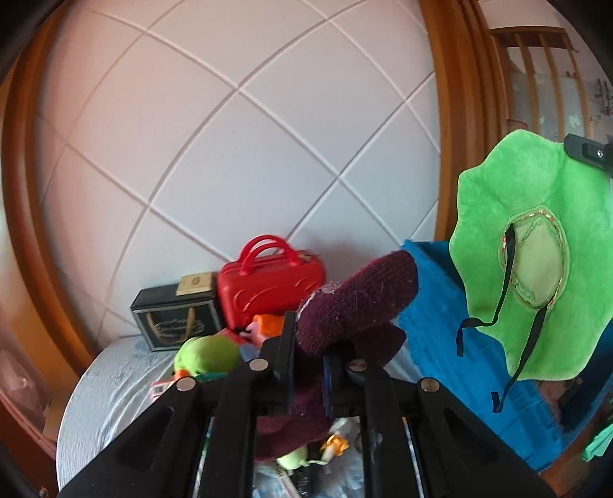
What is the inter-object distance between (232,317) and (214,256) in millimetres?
200

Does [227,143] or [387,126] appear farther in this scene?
[387,126]

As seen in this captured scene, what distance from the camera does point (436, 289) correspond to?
0.380 meters

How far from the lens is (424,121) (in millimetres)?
700

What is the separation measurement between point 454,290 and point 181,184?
67.5 cm

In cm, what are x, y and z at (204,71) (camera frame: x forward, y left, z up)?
(44.7, 27.5, 51.0)

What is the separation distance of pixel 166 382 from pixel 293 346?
0.554 metres

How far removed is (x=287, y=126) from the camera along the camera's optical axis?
0.587 metres

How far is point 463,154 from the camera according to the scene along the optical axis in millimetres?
682

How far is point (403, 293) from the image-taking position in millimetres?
92

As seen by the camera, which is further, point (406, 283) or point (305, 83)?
point (305, 83)

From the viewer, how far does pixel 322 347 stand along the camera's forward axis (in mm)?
92

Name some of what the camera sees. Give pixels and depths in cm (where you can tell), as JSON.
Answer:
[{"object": "pale bed sheet", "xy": [111, 395]}, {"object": "hat", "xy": [525, 245]}, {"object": "green plush toy", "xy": [207, 356], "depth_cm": 41.1}, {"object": "black box", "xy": [172, 318], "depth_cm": 56.2}, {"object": "blue fabric container", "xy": [441, 326]}, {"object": "red toy suitcase", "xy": [268, 287], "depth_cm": 57.1}]

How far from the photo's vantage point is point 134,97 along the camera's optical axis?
40.3 centimetres

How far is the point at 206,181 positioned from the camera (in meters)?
0.580

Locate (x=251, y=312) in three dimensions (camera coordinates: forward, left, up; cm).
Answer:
(57.5, 13.7, -13.3)

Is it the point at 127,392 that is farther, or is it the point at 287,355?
the point at 127,392

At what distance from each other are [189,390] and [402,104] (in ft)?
3.004
